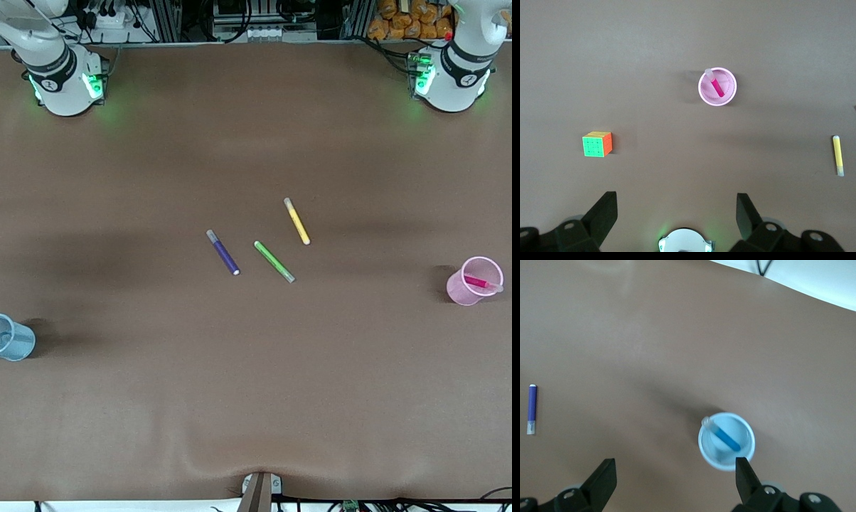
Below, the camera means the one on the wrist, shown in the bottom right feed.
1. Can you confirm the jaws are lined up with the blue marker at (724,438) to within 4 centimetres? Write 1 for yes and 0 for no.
0
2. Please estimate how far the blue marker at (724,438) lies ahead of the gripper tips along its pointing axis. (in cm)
19.3
